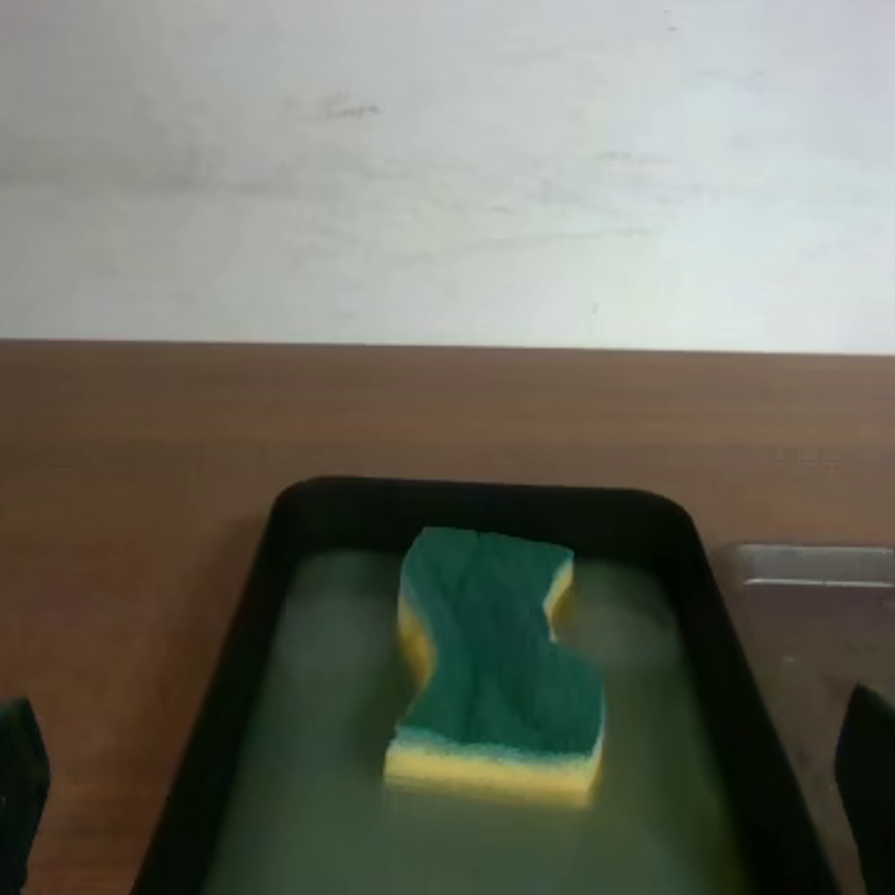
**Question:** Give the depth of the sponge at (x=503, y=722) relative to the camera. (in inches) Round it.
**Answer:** ~11 inches

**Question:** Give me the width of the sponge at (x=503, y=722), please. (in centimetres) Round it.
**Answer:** ~8 centimetres

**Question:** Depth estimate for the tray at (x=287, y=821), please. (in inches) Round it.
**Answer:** ~10 inches

